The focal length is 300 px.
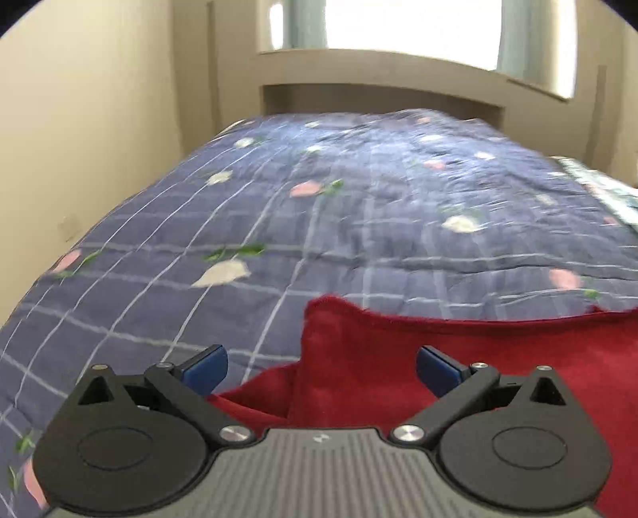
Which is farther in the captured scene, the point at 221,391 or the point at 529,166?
the point at 529,166

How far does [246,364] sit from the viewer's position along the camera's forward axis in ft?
0.603

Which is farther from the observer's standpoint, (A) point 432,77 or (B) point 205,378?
(A) point 432,77

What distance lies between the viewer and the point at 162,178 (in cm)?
46.5

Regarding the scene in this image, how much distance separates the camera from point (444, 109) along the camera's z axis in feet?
4.574

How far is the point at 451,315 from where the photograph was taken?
8.76 inches

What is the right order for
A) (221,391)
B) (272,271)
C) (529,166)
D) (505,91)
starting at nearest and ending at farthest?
(221,391), (272,271), (529,166), (505,91)

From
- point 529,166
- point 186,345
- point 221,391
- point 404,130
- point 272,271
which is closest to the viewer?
point 221,391

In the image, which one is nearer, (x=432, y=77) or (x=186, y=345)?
(x=186, y=345)

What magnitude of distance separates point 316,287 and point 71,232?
1211 mm

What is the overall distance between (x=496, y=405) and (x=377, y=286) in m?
0.172

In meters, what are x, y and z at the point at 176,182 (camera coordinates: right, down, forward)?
(-0.245, -0.155, 0.439)

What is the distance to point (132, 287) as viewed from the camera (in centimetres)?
23.7

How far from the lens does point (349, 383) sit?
0.526 ft

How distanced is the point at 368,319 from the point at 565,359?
0.539 ft

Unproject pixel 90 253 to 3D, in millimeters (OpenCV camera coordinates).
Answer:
(-281, -25, 278)

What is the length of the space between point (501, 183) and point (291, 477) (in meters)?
0.561

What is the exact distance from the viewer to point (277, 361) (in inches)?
7.31

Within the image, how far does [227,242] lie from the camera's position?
29.6 centimetres

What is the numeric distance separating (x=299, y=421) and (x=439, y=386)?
0.069 metres

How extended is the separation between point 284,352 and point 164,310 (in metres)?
0.110

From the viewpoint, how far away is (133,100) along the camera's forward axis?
106.3cm

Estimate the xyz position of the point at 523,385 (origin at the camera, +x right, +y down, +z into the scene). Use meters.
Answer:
(0.065, 0.036, 0.074)
